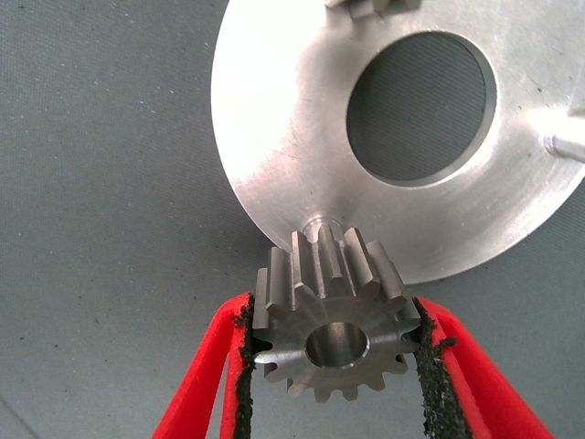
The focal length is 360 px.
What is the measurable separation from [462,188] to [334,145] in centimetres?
5.0

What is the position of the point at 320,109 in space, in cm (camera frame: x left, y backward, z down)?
(-0.7, -11.4, -3.6)

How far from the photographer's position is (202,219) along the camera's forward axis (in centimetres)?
13.4

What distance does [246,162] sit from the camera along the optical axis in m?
0.121

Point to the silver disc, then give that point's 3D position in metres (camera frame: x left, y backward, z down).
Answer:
(274, 138), at (0.008, -0.117, -0.028)

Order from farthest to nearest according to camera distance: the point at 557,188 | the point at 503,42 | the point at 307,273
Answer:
the point at 557,188
the point at 503,42
the point at 307,273

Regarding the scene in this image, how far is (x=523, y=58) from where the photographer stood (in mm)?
110

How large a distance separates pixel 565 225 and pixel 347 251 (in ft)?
0.362

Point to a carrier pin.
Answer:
[315,222]

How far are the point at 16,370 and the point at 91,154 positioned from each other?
120 millimetres

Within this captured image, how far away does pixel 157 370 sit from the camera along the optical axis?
0.557ft

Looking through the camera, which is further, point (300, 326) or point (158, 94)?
point (158, 94)

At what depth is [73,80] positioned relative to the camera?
11.0cm

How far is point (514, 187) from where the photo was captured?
12.9 cm

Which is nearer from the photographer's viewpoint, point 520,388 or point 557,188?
point 557,188

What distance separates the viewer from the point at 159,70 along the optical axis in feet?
0.361

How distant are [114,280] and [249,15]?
112mm

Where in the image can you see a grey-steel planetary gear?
[334,325]

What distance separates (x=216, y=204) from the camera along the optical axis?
13.1 centimetres

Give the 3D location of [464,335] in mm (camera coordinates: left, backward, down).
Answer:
(-36, -77, 24)
